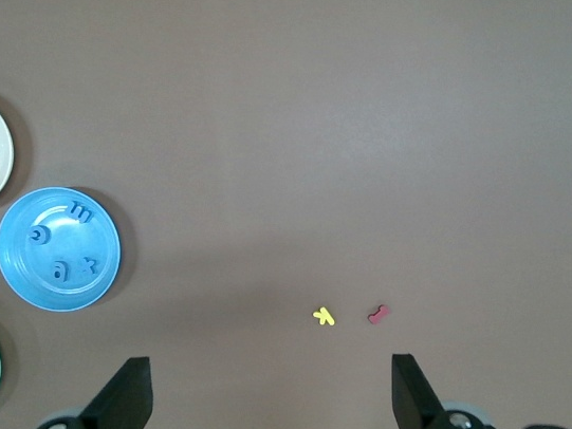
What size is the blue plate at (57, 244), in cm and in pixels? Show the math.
Physical span ≈ 19.8 cm
Edge pixels: (13, 204), (103, 293)
Span in pixels = √((103 − 13)² + (293 − 204)²) = 127 px
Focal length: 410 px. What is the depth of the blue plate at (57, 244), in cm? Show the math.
Depth = focal length × physical span / span in pixels = 410 × 19.8 / 127 = 63.9 cm
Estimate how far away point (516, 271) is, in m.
0.647
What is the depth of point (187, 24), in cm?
62.8
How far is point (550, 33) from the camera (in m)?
0.615
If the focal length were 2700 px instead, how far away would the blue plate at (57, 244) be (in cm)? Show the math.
Depth = focal length × physical span / span in pixels = 2700 × 19.8 / 127 = 420.9 cm
